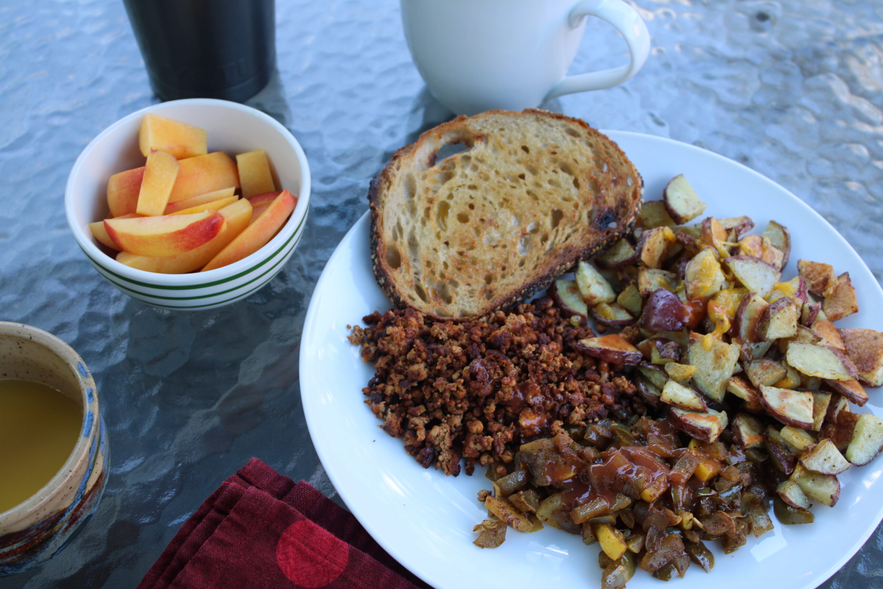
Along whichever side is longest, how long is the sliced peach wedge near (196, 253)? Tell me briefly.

Best guess, 2.2 inches.

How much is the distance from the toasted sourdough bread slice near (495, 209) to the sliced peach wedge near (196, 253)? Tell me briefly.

About 5.6 inches apart.

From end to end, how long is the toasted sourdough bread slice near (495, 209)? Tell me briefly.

Approximately 5.4 inches.

